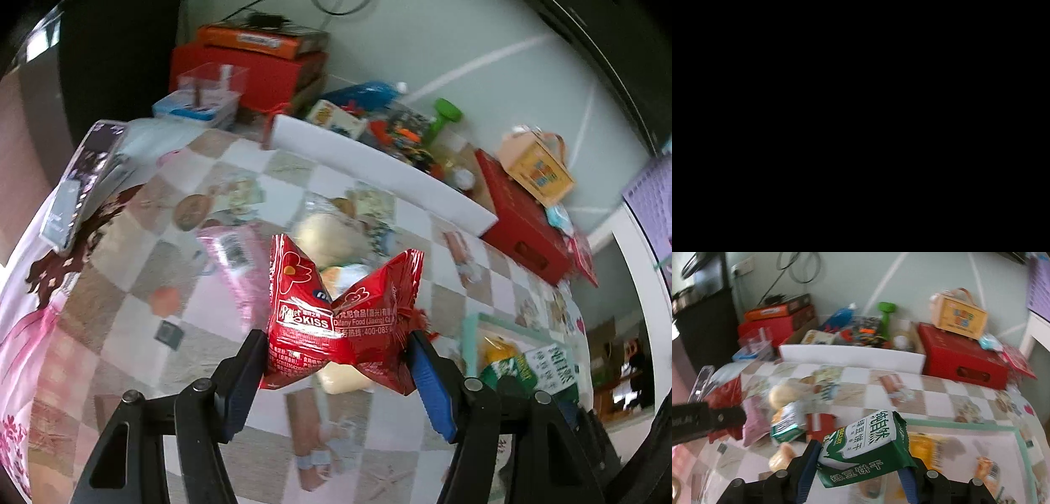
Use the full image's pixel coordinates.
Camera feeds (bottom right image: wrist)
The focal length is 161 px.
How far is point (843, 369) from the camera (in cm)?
38.4
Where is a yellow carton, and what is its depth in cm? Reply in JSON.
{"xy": [959, 318], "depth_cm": 44.1}
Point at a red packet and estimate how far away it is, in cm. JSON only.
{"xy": [820, 422], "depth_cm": 24.3}
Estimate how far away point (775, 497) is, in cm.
5.7
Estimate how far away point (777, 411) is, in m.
0.261
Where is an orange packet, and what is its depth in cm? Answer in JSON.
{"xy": [927, 449], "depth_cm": 18.3}
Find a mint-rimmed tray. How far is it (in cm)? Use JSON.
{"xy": [957, 424], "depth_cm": 23.6}
